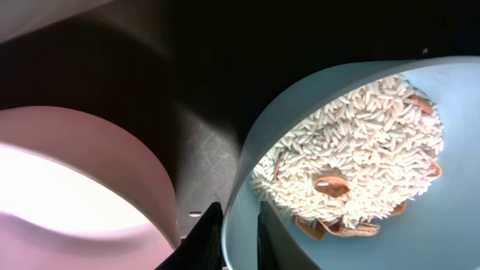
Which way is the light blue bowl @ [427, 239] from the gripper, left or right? Right.
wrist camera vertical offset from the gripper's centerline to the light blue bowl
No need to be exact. 30 millimetres down.
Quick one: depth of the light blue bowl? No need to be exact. 124 millimetres.
